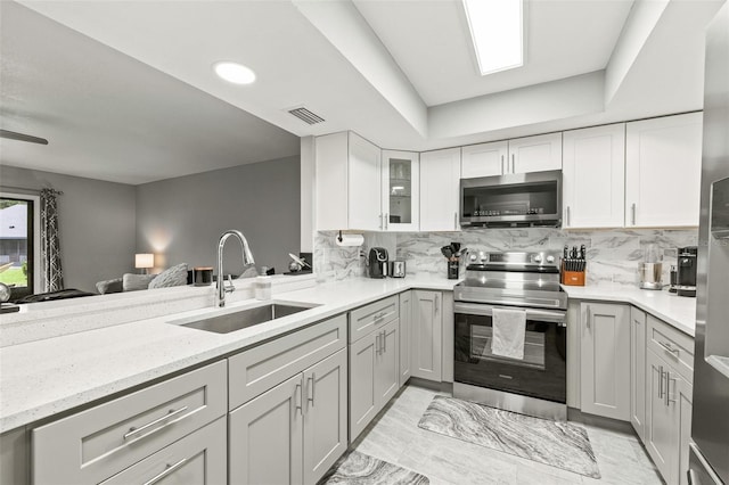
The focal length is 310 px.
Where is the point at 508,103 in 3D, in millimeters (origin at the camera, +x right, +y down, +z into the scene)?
(1136, -1100, 2432)

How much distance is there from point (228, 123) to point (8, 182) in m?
1.39

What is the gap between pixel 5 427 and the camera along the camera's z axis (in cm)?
60

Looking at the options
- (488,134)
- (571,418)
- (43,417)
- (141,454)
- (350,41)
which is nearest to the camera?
(43,417)

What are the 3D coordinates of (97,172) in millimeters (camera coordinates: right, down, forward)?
(-1681, -441, 1941)

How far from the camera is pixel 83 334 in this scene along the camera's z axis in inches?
46.9

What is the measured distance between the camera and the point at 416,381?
2.72 m

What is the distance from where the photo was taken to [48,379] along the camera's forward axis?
78cm

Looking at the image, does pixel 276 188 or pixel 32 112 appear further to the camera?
pixel 276 188

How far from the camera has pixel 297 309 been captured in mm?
1852

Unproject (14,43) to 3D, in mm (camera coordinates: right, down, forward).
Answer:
(-1675, -951, 1476)

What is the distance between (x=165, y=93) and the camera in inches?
80.9

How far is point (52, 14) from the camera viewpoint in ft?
3.92

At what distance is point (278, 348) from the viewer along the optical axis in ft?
4.18

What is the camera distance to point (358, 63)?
63.9 inches

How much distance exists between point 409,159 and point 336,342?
2.08 meters

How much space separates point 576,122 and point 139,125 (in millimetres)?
3267

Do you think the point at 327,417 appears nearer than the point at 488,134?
Yes

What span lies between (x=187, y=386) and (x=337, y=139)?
2.09 meters

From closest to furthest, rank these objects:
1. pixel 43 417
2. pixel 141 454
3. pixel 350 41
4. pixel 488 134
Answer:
pixel 43 417 < pixel 141 454 < pixel 350 41 < pixel 488 134

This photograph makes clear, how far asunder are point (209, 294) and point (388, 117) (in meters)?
1.67

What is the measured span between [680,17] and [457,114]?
58.1 inches

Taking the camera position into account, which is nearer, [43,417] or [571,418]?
[43,417]
